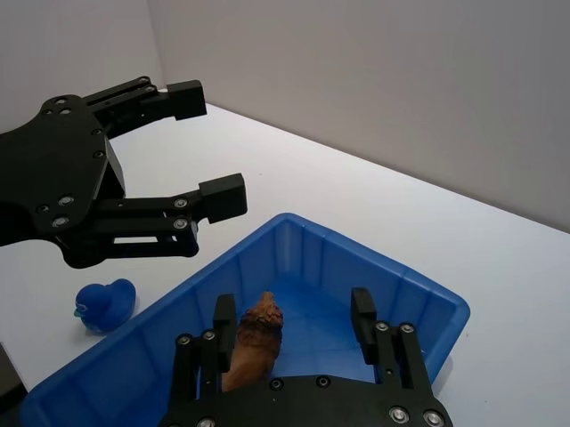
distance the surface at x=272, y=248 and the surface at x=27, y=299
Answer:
26.1 cm
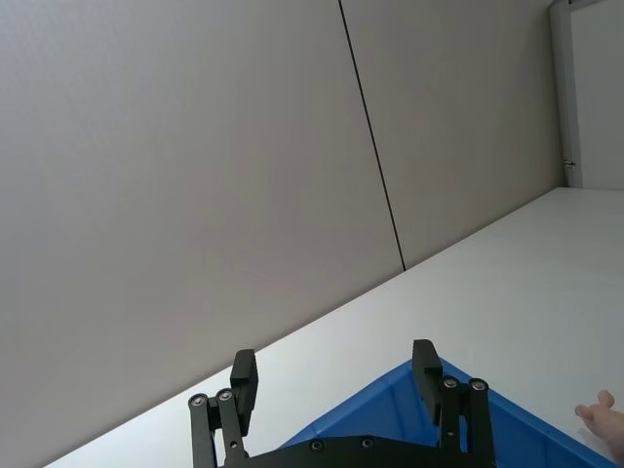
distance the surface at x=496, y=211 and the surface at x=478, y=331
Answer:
37.0 cm
